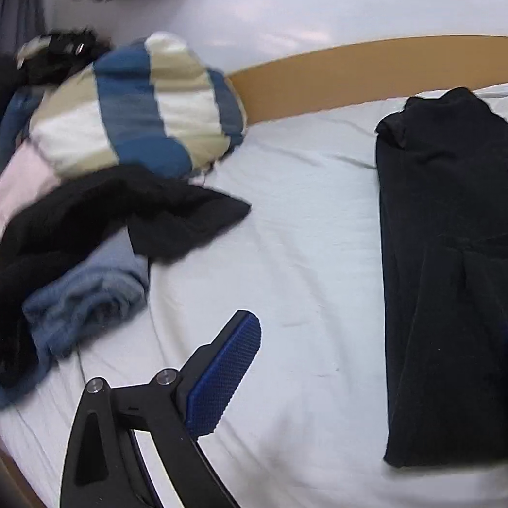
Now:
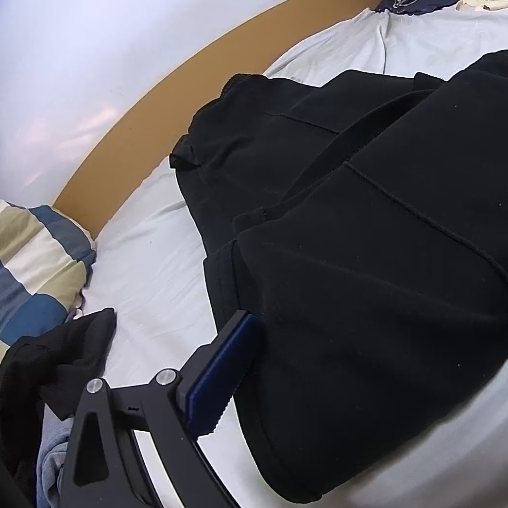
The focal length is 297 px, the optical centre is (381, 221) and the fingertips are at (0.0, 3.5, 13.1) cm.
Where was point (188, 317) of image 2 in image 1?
[338, 270]
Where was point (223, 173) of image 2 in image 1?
[422, 170]
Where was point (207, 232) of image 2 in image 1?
[393, 216]
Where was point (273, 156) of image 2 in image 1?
[479, 193]
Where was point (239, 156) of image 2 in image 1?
[443, 167]
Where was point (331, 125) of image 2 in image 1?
out of view
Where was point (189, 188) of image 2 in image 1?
[386, 163]
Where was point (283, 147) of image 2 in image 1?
[491, 192]
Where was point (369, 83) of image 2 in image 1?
out of view
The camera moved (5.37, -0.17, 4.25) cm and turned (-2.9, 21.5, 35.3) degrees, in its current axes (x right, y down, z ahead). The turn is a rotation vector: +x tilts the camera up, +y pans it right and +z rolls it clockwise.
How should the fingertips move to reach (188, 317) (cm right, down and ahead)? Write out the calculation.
Same point in image 1: (338, 270)
Lens distortion: too large to triangulate
Depth ≈ 18.1 cm
Right of the camera ≈ -14.6 cm
Down from the camera ≈ 7.3 cm
From the fingertips = (right, down, depth) - fingertips = (-14.6, 7.3, 18.1) - (0.0, 3.5, 13.1) = (-14.6, 3.8, 5.0) cm
Between the fingers? no
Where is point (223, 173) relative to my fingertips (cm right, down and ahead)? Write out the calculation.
Same point in image 1: (422, 170)
Lens distortion: too large to triangulate
Depth ≈ 26.3 cm
Right of the camera ≈ -15.7 cm
Down from the camera ≈ -4.8 cm
From the fingertips = (right, down, depth) - fingertips = (-15.7, -4.8, 26.3) - (0.0, 3.5, 13.1) = (-15.7, -8.3, 13.2) cm
Between the fingers? no
